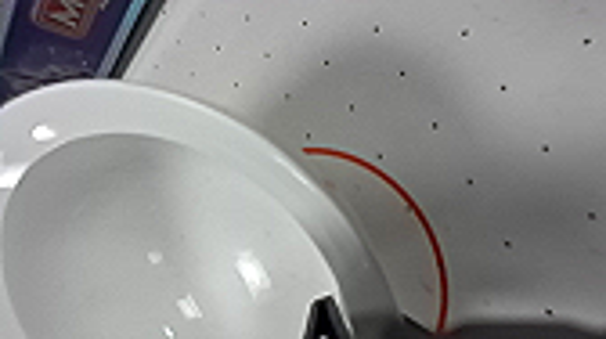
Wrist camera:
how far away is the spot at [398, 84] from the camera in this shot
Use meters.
0.130

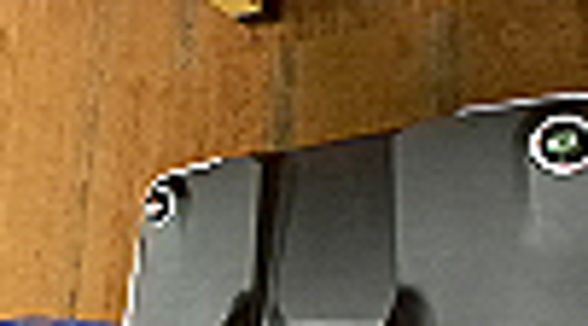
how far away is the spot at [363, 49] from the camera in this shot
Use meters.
0.938

